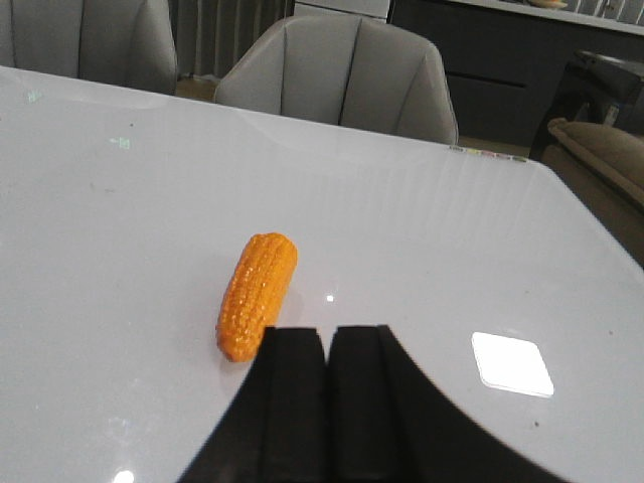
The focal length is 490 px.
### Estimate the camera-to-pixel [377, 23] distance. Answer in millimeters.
1038

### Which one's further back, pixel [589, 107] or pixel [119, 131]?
pixel [589, 107]

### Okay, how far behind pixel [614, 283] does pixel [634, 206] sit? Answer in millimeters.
651

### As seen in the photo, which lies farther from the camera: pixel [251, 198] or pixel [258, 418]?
pixel [251, 198]

